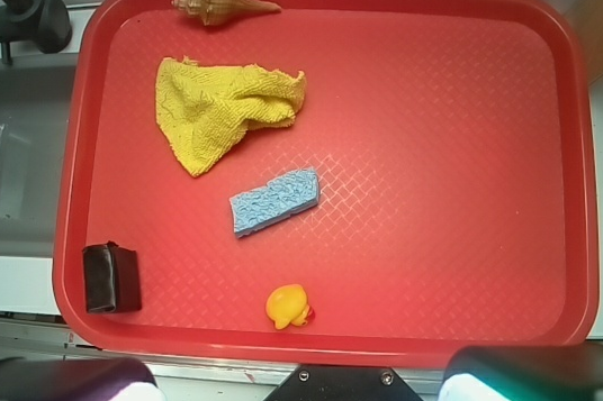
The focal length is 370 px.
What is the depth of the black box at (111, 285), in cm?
30.0
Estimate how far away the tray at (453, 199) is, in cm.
32.3
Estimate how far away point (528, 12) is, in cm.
32.1
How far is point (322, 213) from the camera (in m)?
0.317
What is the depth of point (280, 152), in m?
0.322
